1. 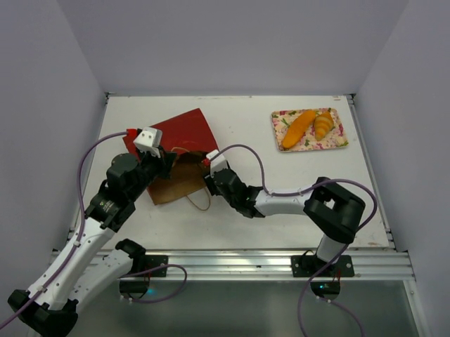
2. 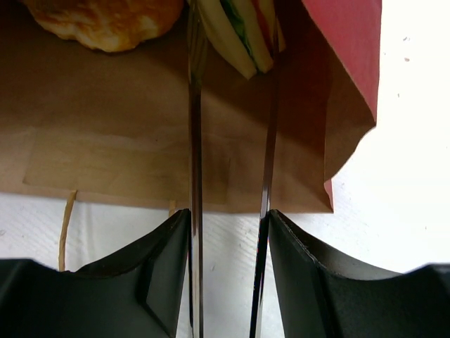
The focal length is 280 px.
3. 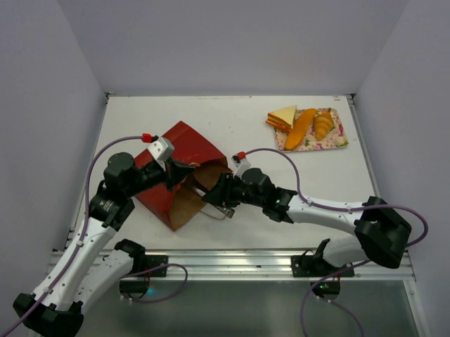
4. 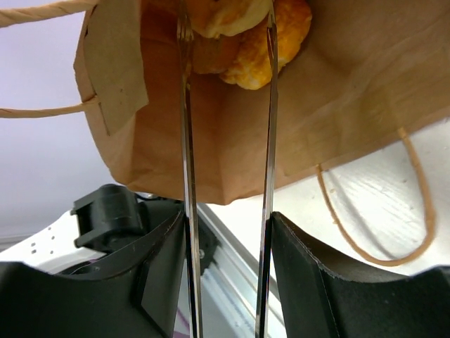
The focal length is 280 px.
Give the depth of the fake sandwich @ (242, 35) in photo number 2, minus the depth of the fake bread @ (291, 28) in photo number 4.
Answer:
-5.5 centimetres
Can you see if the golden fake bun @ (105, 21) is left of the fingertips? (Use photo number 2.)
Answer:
yes
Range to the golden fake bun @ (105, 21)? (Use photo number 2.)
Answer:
22.6 centimetres
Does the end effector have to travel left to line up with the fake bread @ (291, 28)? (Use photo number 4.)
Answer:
no
